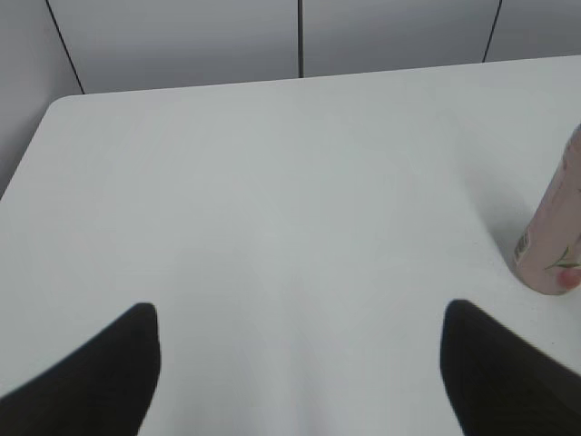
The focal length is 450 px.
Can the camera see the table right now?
yes
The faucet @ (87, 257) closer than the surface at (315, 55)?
faucet not visible
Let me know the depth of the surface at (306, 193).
48.6 cm
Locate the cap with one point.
not in the image
